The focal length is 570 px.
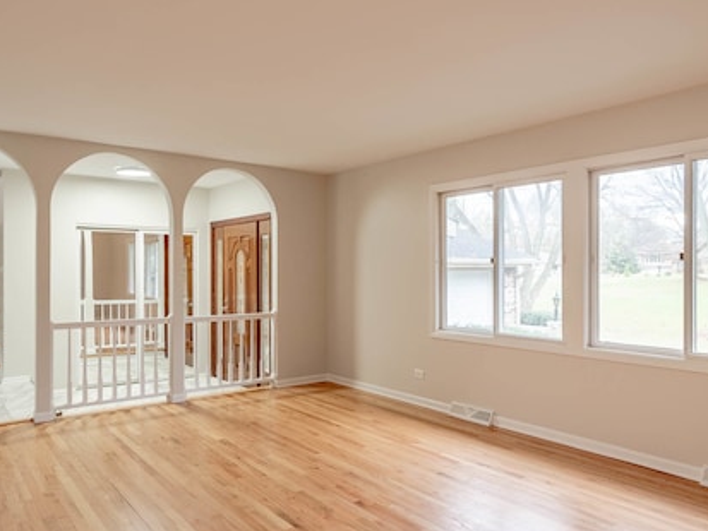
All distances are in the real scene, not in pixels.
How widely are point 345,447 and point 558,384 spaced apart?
1.68 metres

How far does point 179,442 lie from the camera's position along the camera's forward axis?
169 inches

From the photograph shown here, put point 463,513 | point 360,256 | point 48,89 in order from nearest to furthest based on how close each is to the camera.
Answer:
point 463,513
point 48,89
point 360,256

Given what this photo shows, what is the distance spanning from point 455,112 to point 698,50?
1.59 meters

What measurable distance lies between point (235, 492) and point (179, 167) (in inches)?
135

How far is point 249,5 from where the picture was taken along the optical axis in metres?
2.54

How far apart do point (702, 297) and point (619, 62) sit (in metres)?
1.59

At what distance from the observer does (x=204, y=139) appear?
5.02 m

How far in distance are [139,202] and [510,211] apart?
191 inches

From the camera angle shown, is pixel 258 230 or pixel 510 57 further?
pixel 258 230

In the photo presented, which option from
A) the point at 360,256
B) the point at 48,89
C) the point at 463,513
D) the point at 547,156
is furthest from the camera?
the point at 360,256

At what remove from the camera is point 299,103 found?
156 inches

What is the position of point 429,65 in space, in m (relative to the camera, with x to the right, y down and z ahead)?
(0.43, -1.13, 3.25)

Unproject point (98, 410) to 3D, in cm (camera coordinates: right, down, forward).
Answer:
(-236, 134, 526)

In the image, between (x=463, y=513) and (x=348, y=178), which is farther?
(x=348, y=178)

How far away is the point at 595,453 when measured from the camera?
397cm

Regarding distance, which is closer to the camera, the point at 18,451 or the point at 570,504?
the point at 570,504

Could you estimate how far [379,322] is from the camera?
597cm

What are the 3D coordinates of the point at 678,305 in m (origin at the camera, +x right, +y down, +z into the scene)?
(2.13, 0.27, 3.69)

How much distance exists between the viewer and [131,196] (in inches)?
290

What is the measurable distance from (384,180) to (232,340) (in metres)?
2.66

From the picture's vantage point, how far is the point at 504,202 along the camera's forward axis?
485cm

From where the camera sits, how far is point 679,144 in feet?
11.8
